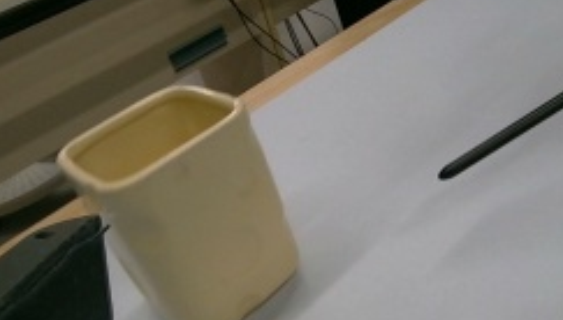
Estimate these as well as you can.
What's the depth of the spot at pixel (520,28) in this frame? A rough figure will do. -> 48 centimeters
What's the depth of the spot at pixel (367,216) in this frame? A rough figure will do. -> 32 centimeters
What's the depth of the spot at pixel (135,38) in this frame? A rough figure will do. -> 148 centimeters
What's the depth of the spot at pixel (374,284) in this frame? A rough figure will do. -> 27 centimeters
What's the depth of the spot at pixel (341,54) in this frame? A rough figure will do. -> 56 centimeters
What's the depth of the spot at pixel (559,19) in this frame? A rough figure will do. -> 48 centimeters
